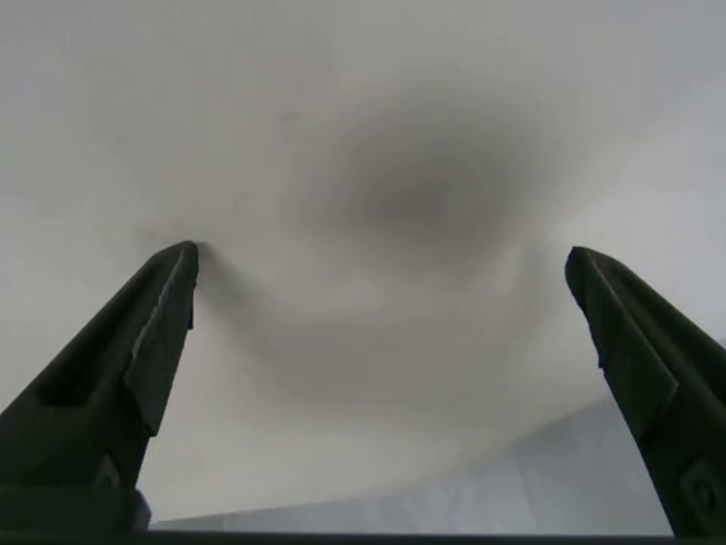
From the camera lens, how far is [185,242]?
5.64 inches

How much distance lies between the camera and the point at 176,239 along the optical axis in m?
0.144

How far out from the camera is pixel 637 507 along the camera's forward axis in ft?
1.950

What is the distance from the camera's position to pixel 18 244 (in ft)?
0.460

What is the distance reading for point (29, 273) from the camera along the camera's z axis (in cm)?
14.7
